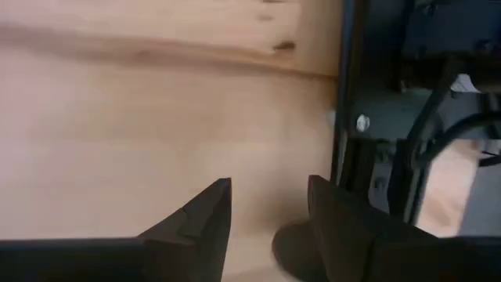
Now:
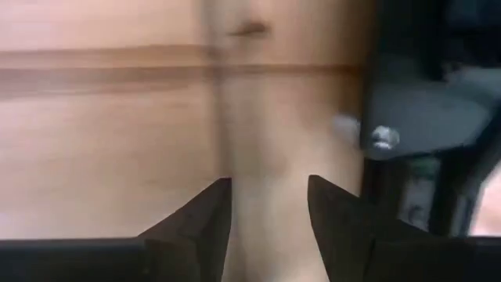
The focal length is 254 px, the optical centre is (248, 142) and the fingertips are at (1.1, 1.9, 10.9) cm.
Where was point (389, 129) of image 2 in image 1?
[366, 119]
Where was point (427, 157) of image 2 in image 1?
[387, 143]
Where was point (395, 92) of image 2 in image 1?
[371, 94]
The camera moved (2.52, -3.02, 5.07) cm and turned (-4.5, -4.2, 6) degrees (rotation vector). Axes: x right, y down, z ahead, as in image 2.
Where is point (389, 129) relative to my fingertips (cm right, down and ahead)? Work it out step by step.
Match in image 1: (366, 119)
Lens distortion: small
Without the rotation = (366, 119) rotated by (4.5, 4.2, -6) degrees = (387, 84)
Disparity in y = 84 - 129 = -45 px
Pixels from centre = 84 - 142 = -58 px
Depth = (focal length · move down - pixels from centre · move ahead) / disparity = (254 · (-3.02) - (-58) · 5.07) / (-45) = (-767.08 - (-294.06)) / (-45) = -473.02 / (-45) = 10.5 cm
Right of the camera = (x - centre x) · depth / focal length = (389 - 248) · 10.5 / 254 = 5.8 cm
Down from the camera = (y - centre y) · depth / focal length = (129 - 142) · 10.5 / 254 = -0.5 cm
Offset = (right, down, depth) - fingertips = (5.8, -0.5, 10.5) - (1.1, 1.9, 10.9) = (4.7, -2.4, -0.4) cm
Between the fingers? no
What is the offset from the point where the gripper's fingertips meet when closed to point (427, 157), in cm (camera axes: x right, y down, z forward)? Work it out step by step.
Match in image 1: (387, 143)
Lens distortion: small
Without the rotation = (387, 143) rotated by (4.5, 4.2, -6) degrees = (411, 106)
Disparity in y = 106 - 157 = -51 px
Pixels from centre = 106 - 142 = -36 px
Depth = (focal length · move down - pixels from centre · move ahead) / disparity = (254 · (-3.02) - (-36) · 5.07) / (-51) = (-767.08 - (-182.52)) / (-51) = -584.56 / (-51) = 11.5 cm
Right of the camera = (x - centre x) · depth / focal length = (427 - 248) · 11.5 / 254 = 8.1 cm
Down from the camera = (y - centre y) · depth / focal length = (157 - 142) · 11.5 / 254 = 0.7 cm
Offset = (right, down, depth) - fingertips = (8.1, 0.7, 11.5) - (1.1, 1.9, 10.9) = (7.0, -1.2, 0.6) cm
Between the fingers? no
